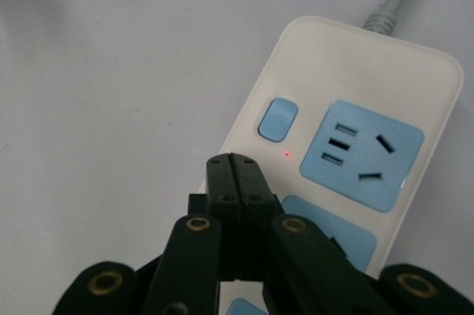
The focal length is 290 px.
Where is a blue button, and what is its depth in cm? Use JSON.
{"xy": [277, 118], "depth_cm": 11.7}
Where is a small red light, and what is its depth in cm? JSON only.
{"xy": [285, 154], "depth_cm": 11.3}
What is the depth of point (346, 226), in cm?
10.2
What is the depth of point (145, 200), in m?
0.153
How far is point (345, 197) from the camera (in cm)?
10.4
